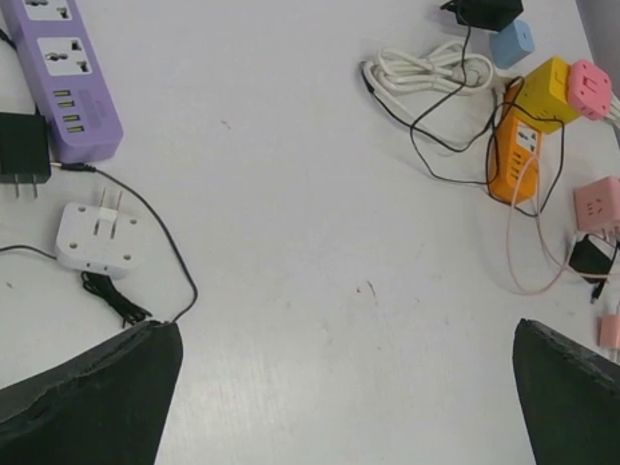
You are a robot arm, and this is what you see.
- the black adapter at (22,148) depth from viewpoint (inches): 18.0
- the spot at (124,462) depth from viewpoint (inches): 4.6
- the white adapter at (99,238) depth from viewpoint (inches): 18.5
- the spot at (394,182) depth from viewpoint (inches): 24.8
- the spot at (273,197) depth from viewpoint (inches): 22.3
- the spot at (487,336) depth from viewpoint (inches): 24.4
